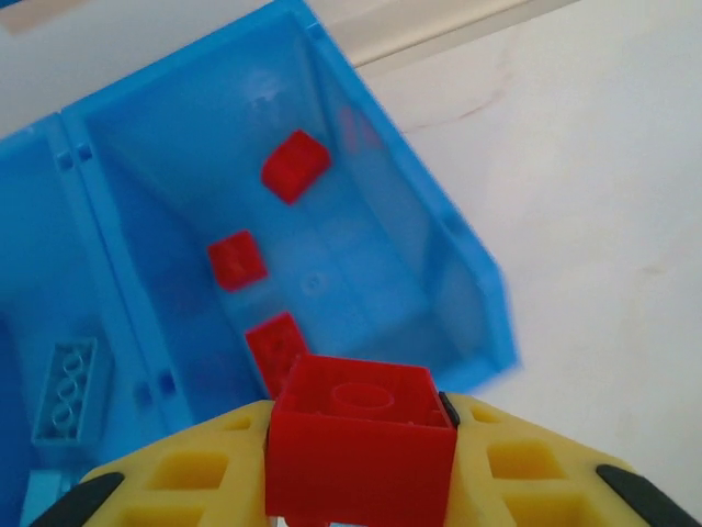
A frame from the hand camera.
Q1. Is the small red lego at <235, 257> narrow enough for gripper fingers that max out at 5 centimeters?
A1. Yes

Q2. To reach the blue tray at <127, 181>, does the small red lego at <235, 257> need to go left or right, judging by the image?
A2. left

